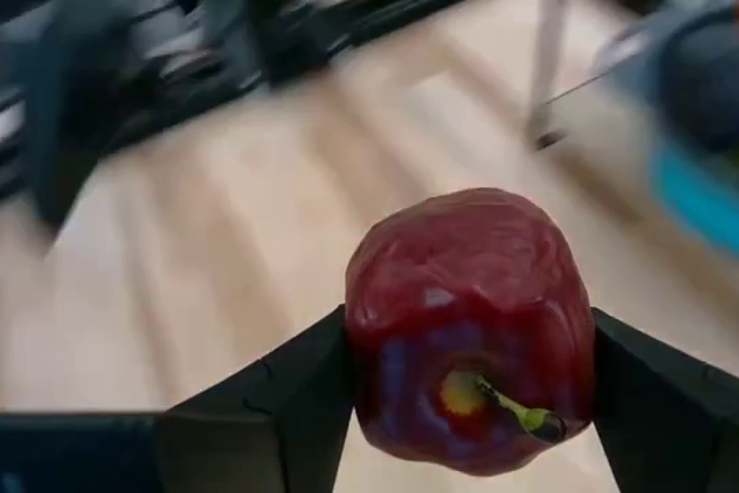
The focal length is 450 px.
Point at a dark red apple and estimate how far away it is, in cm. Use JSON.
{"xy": [470, 336], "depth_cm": 7.9}
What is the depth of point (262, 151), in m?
0.45
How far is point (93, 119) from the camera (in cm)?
19.0
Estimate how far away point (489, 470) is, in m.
0.09
